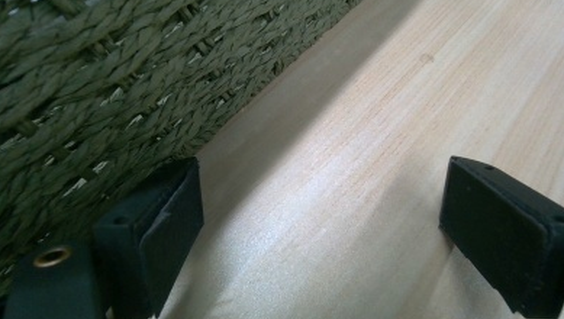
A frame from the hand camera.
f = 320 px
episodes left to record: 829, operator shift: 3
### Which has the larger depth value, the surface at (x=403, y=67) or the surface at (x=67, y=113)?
surface at (x=403, y=67)

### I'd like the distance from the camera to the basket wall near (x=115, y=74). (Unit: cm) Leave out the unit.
7.2

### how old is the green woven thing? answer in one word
unknown

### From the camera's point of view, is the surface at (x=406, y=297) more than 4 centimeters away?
yes

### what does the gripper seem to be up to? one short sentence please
it's open and close to a green woven item, maybe about to grab something, but the exact task isn't clear.

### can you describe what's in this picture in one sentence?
a dark green woven surface, maybe a basket or mat, sits on a pale wood-grain surface, with two black gripper fingers at the edges of the view.

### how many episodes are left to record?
829 episodes

